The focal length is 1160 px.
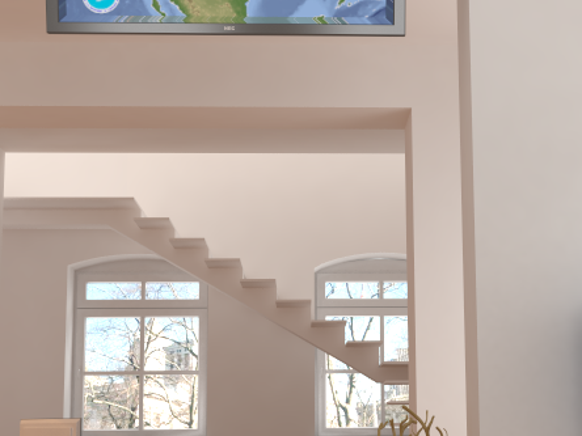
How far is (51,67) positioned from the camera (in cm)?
719

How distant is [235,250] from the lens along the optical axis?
11.0 metres

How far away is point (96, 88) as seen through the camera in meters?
7.16

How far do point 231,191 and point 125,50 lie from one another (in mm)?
3968

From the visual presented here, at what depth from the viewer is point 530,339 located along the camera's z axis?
440cm

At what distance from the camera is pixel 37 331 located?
10.8 meters

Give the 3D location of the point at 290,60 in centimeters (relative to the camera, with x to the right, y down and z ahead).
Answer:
(0, -96, 718)

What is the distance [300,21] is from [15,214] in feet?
20.8

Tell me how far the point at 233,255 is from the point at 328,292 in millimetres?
2300

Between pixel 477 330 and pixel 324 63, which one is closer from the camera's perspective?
pixel 477 330

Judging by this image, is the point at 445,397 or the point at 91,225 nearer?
the point at 445,397

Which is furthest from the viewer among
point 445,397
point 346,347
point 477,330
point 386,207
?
point 386,207

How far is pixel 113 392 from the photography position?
1281cm

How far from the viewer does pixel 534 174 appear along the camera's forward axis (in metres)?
4.52

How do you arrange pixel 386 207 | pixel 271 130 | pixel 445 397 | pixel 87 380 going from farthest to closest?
pixel 87 380, pixel 386 207, pixel 271 130, pixel 445 397

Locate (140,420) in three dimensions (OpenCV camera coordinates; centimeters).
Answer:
(-141, 192, 1100)

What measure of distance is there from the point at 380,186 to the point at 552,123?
6.51 meters

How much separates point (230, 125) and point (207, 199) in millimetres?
3572

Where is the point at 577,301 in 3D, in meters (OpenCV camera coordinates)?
(1.11, 0.32, 4.42)

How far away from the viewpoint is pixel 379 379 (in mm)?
10053

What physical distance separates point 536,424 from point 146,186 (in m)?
7.22

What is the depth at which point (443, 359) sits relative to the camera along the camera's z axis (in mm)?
6819
